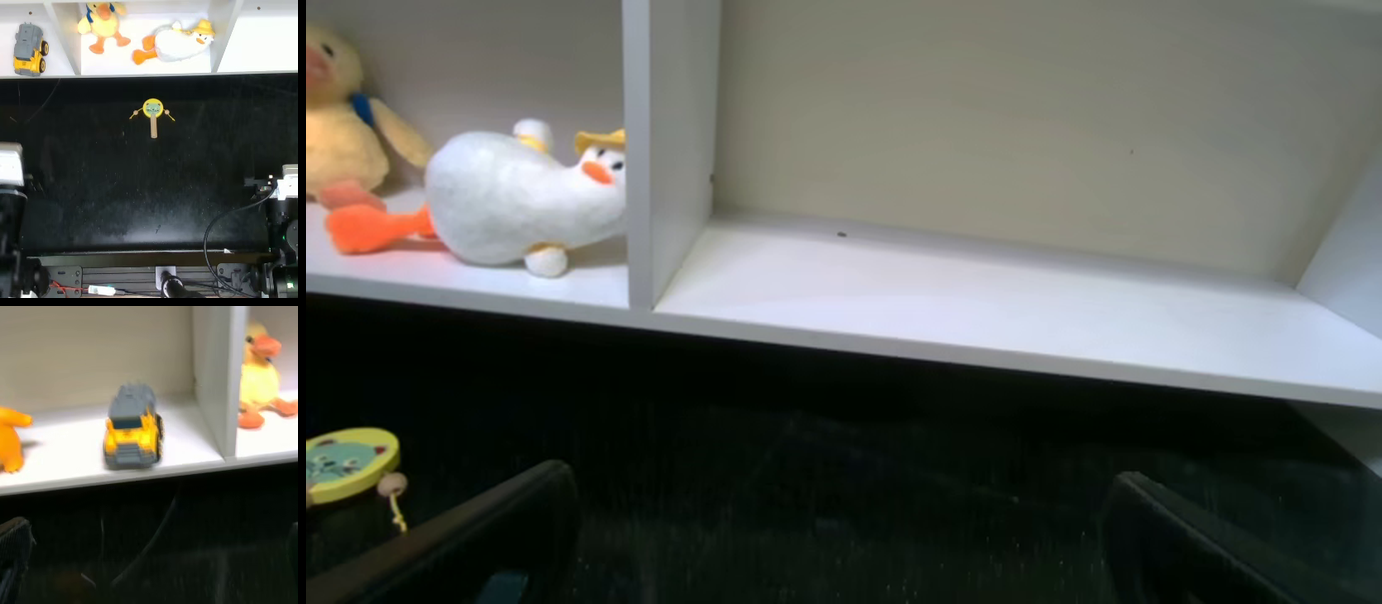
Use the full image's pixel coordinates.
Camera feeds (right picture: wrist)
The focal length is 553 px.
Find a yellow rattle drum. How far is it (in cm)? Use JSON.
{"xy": [348, 462], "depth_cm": 28.3}
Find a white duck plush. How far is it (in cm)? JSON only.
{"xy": [516, 193], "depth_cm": 29.5}
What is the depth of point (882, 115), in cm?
43.6
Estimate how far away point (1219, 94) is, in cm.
43.4
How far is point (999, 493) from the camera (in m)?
0.335
